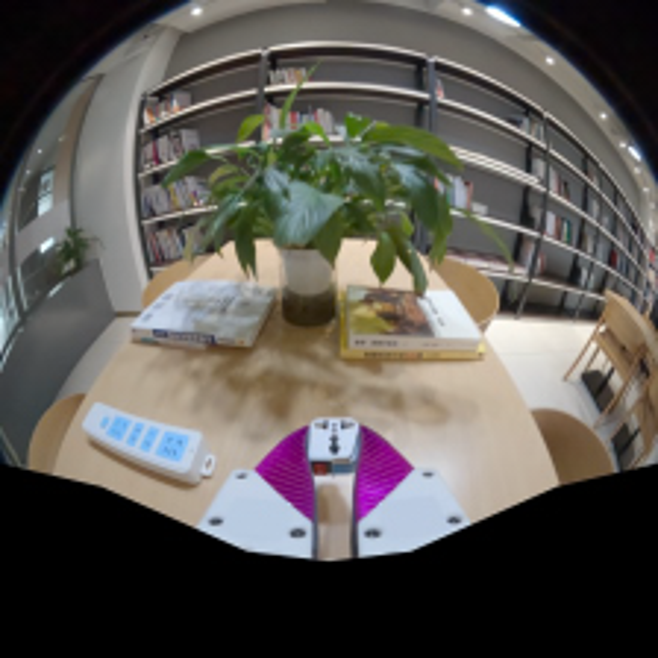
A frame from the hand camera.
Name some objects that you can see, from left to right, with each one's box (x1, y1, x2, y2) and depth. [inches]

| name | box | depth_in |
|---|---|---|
| white power strip | [82, 402, 214, 485] | 7.7 |
| book | [132, 279, 276, 347] | 15.9 |
| wooden chair | [141, 256, 212, 308] | 27.0 |
| book | [156, 135, 170, 164] | 48.8 |
| book | [338, 294, 485, 361] | 14.2 |
| book | [347, 285, 482, 352] | 15.0 |
| wooden chair | [435, 258, 499, 332] | 27.4 |

